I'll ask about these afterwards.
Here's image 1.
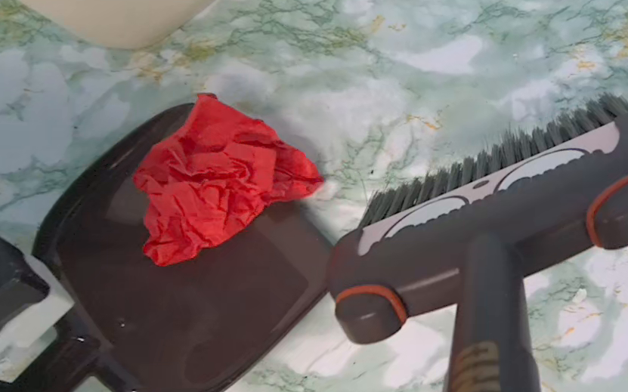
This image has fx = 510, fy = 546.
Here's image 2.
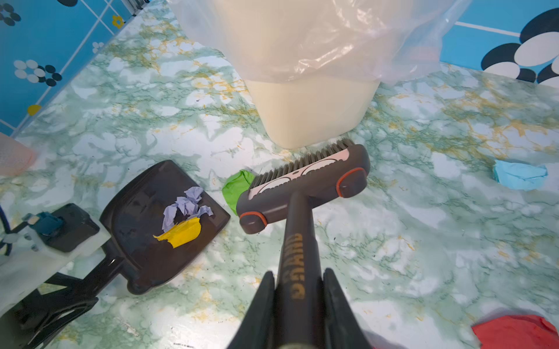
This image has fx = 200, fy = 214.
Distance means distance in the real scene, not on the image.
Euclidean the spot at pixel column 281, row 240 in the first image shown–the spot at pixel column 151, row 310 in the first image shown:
8.7 cm
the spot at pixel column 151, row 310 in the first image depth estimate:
37.3 cm
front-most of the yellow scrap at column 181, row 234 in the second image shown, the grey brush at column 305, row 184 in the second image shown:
The grey brush
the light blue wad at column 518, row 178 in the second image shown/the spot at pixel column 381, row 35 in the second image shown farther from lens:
The light blue wad at column 518, row 178 in the second image shown
